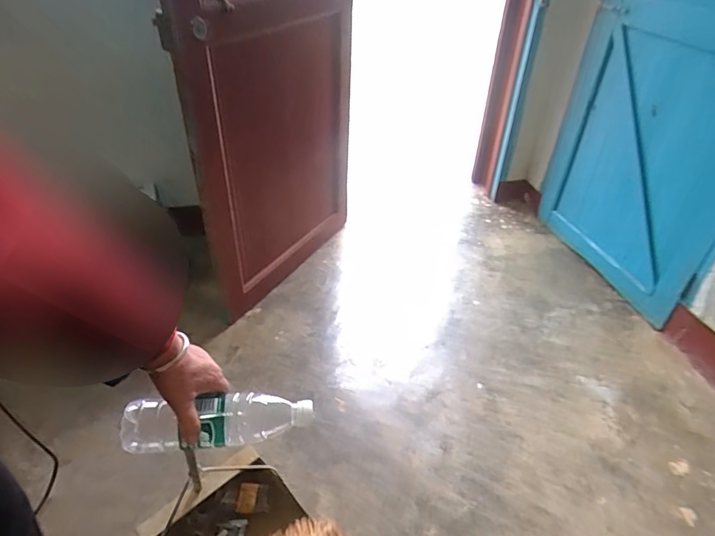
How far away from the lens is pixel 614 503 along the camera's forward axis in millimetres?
1176

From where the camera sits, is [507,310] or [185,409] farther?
[507,310]

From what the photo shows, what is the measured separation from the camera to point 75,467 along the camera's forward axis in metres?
1.18

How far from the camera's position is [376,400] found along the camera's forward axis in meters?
1.40

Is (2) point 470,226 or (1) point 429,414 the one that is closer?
(1) point 429,414

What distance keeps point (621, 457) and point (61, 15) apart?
6.814 ft

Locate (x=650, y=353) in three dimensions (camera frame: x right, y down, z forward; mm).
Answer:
(964, 281, 1544)

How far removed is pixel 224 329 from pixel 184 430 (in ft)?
3.54

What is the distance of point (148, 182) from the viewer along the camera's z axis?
1.61m

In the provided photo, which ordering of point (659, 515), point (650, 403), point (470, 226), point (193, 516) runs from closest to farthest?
point (193, 516) → point (659, 515) → point (650, 403) → point (470, 226)

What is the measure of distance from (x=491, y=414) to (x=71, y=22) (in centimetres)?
173.2

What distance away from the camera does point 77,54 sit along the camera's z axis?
1.47 meters

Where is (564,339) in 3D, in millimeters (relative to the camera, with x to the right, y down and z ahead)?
(706, 244, 1601)

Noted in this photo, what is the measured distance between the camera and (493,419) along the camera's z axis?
135.2cm

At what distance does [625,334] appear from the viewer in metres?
1.61

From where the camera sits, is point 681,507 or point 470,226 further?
point 470,226

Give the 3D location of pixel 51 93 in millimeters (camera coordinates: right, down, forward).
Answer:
(-983, -561, 1510)

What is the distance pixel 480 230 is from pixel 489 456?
1111 millimetres

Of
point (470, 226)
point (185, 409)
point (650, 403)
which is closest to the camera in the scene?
point (185, 409)

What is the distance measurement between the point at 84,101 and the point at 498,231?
1671 mm

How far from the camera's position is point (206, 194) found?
143.8 centimetres

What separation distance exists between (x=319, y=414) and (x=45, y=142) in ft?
4.16

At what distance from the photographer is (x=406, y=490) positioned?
1177 mm
